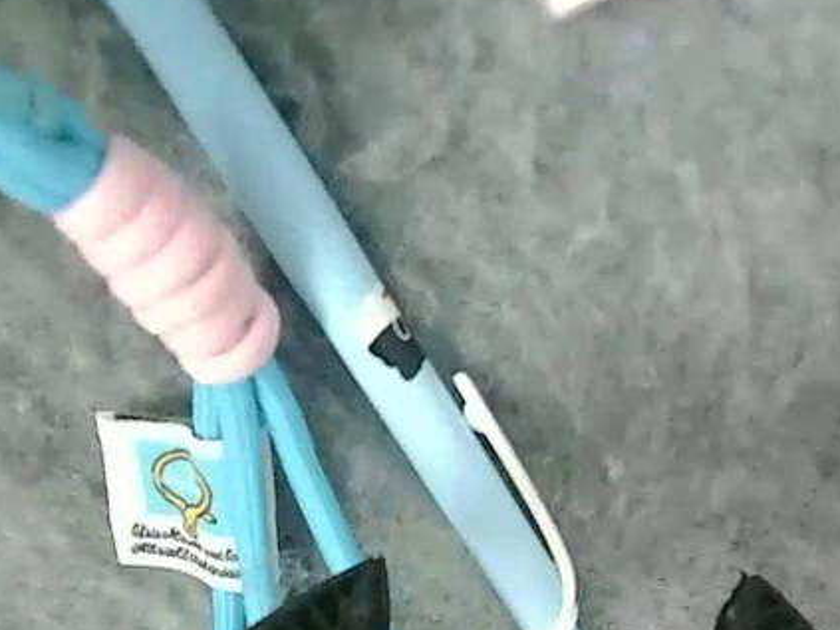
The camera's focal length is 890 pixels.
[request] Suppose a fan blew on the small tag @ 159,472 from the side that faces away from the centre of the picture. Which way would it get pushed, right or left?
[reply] right
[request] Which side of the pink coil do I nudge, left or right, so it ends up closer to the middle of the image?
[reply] left
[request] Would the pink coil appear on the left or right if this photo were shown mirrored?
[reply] right
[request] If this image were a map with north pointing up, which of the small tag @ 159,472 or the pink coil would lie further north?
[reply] the pink coil
